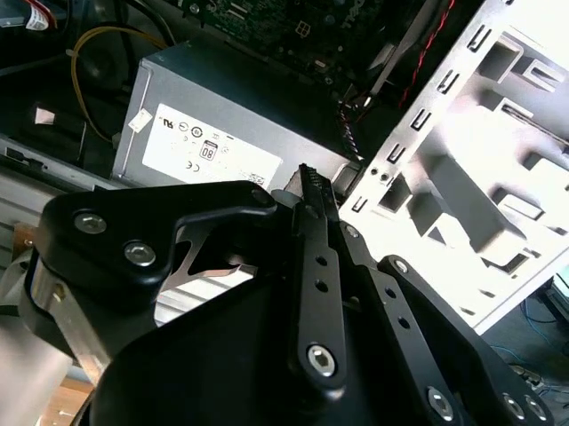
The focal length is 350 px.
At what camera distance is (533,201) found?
15.39 inches

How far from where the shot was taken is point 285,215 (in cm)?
12.4

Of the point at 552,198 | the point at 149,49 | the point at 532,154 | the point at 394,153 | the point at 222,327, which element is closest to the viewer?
the point at 222,327

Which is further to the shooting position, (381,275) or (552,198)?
(552,198)

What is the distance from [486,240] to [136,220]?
257 mm

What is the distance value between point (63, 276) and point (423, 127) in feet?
0.576

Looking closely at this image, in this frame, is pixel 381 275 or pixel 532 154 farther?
pixel 532 154

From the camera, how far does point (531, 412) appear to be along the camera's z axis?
0.077 meters

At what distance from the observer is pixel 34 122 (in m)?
0.211

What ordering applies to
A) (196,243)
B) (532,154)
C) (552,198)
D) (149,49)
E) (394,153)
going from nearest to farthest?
(196,243)
(394,153)
(149,49)
(532,154)
(552,198)

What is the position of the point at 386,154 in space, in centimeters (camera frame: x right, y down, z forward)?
(5.8, -3.1, 19.7)

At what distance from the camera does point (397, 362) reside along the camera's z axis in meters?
0.073

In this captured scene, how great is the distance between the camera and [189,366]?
61 mm

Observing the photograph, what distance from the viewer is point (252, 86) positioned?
246 millimetres

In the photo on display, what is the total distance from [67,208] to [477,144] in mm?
382

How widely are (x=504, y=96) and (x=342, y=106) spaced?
0.145m

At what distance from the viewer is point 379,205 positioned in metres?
0.359

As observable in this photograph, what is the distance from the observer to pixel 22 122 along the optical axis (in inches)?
8.30

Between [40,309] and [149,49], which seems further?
[149,49]

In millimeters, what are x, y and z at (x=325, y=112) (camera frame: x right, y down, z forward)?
(35, -80, 289)

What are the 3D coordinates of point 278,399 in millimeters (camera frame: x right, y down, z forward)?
(-1, 34, 63)

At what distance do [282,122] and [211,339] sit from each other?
0.527 ft

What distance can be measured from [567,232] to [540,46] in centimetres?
23.6
